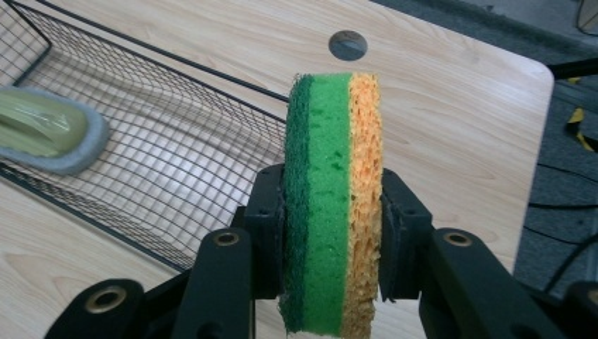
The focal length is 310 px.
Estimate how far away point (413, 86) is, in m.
0.367
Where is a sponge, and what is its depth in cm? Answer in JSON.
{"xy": [333, 146], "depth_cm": 8.3}
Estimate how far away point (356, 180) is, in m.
0.081
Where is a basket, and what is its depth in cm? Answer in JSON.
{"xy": [162, 188], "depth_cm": 32.1}
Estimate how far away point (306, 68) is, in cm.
37.4
